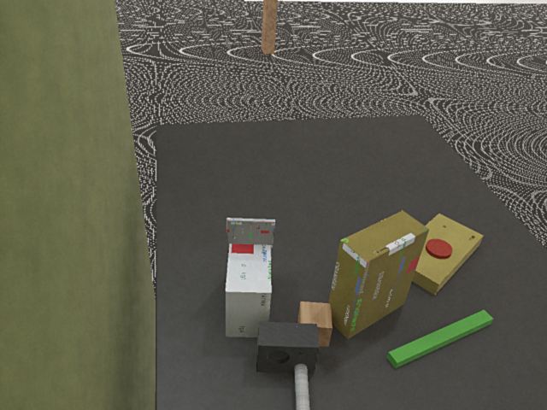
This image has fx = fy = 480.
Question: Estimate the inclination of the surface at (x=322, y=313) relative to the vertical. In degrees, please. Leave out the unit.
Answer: 90

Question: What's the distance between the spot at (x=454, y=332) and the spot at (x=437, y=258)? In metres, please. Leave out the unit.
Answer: 0.14

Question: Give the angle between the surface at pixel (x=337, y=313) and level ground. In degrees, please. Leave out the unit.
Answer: 90

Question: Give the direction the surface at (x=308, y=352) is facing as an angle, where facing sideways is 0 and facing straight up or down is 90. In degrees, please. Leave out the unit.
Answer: 0

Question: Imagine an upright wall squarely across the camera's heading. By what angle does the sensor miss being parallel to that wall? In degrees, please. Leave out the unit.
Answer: 37

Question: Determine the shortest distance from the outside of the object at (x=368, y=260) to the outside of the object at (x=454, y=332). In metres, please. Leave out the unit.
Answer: 0.05

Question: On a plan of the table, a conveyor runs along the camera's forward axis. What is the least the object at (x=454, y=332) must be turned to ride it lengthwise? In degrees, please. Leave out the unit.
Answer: 61

